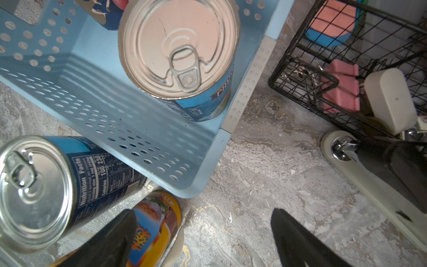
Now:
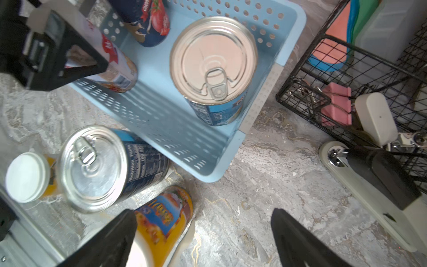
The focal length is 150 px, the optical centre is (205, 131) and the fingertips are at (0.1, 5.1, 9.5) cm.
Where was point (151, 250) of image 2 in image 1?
out of view
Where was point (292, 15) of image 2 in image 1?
out of view
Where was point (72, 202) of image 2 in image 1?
[10, 238]
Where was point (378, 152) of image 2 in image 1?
[398, 145]
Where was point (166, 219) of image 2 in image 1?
[138, 241]
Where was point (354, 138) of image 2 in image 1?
[362, 126]
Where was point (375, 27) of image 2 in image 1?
out of view
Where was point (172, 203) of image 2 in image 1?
[150, 216]
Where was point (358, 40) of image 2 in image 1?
out of view
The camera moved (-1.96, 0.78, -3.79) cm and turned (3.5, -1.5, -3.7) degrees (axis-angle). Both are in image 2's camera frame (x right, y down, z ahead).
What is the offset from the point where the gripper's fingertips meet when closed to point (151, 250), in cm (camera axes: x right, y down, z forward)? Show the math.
Match in image 1: out of view, so can't triangulate
Depth by eye ~ 12.4 cm
Right of the camera ~ -4.5 cm
Down from the camera ~ 9.2 cm
Offset = (right, down, depth) - fingertips = (-4.5, 9.2, 12.4) - (0.1, 5.1, 9.5) = (-4.6, 4.1, 2.9) cm
Between the fingers? no
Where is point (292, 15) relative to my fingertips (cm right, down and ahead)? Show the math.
Match in image 1: out of view, so can't triangulate
Depth by eye ~ 17.1 cm
Right of the camera ~ 10.0 cm
Down from the camera ~ -12.5 cm
Offset = (right, down, depth) - fingertips = (10.0, -12.5, 17.1) - (0.1, 5.1, 9.5) = (9.9, -17.6, 7.6) cm
Between the fingers? no
